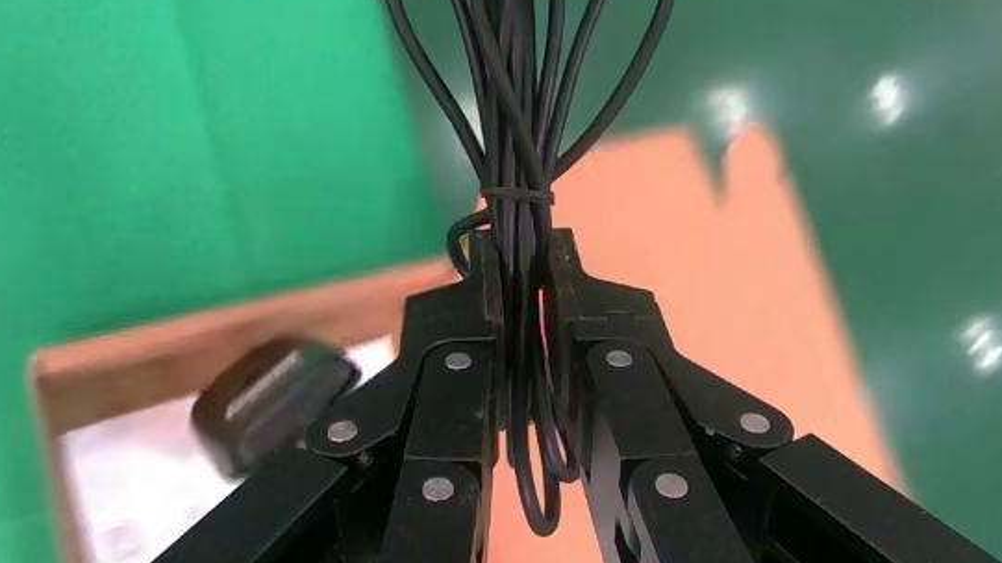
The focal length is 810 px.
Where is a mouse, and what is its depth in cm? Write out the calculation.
Position in the image: (271, 399)
Opposite edges: (204, 447), (338, 347)
Apparent size = √((338 − 204)² + (447 − 347)²) = 167 px
Actual size ≈ 6.4 cm
Depth = focal length × actual size ÷ apparent size = 810 × 6.4 ÷ 167 = 31.0 cm
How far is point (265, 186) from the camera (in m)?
0.389
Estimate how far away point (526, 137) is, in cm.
13.9
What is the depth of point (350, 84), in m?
0.426
